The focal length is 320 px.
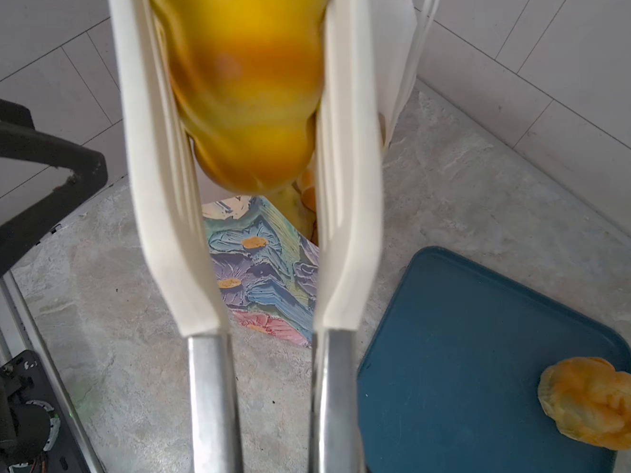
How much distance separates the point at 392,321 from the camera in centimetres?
42.7

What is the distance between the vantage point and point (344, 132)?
75 millimetres

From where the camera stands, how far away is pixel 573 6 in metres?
0.448

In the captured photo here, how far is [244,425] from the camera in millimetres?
367

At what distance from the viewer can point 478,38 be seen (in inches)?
21.28

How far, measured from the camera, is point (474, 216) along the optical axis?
507mm

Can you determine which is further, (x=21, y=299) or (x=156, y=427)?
(x=21, y=299)

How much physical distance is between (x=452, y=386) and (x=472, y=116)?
42.5 centimetres

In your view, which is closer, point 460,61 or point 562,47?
point 562,47

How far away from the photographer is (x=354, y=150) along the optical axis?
7.2 cm

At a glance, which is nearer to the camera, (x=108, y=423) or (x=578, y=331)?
(x=108, y=423)

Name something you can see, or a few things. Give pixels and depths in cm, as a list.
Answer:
- knotted pastry (591, 401): 35.7 cm

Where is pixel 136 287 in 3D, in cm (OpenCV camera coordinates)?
(-26.5, 7.1, 43.7)

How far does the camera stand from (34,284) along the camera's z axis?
0.430 m

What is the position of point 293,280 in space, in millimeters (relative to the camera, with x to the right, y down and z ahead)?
(-19, 35, 254)

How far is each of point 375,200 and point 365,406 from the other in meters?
0.370

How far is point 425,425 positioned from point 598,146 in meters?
0.418

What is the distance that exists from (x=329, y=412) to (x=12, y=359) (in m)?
0.548
